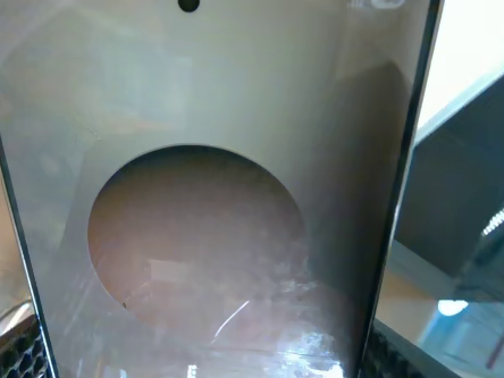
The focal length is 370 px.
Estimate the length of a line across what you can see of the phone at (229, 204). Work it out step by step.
True size ~ 8.1 cm
Edges: (10, 204), (396, 204)
Apparent size = 396 - 10 = 386 px
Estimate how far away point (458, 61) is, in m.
0.421
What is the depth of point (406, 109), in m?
0.068
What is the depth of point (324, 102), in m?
0.068
